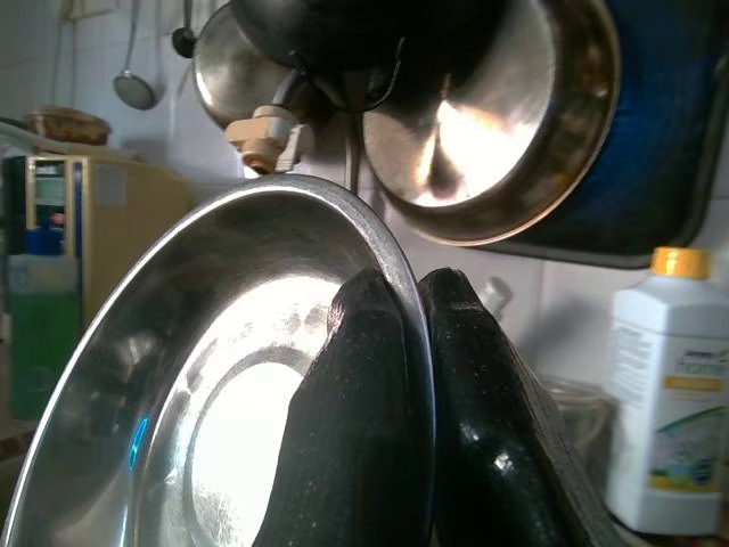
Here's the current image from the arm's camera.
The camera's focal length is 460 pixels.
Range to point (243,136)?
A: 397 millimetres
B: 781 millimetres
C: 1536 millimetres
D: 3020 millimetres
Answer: A
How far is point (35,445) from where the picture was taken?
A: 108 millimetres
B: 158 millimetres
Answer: B
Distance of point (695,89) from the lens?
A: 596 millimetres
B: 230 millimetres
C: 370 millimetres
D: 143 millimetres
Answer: C
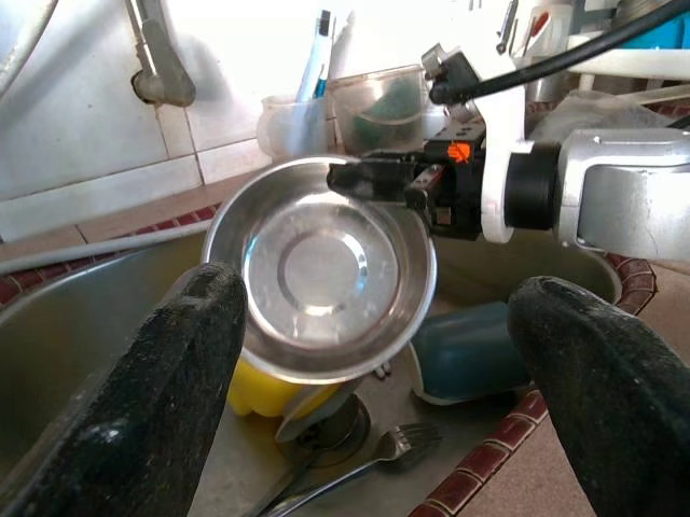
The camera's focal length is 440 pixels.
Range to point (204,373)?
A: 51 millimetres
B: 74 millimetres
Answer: B
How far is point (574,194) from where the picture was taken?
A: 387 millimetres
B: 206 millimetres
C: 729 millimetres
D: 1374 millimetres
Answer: B
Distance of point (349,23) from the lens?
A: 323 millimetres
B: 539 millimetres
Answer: B
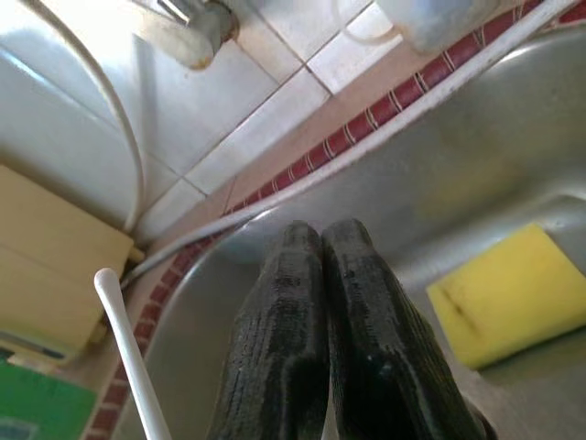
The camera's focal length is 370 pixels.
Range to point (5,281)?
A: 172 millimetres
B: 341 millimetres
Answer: B
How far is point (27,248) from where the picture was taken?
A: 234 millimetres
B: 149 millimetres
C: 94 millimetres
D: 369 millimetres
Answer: D
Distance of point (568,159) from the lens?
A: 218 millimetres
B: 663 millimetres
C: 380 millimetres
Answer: A
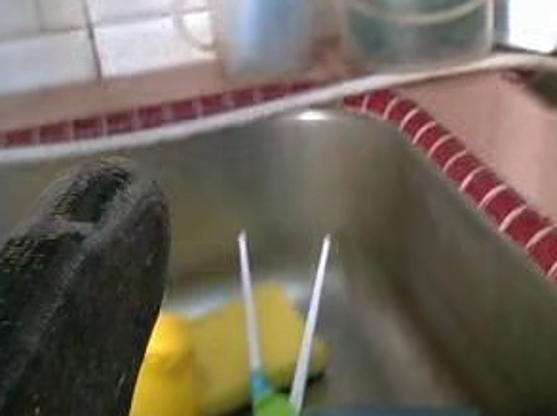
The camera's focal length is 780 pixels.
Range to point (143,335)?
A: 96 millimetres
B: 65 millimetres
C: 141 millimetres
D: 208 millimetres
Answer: A
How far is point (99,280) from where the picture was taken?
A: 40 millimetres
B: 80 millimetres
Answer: B
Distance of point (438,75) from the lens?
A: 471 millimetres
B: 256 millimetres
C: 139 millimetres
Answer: A
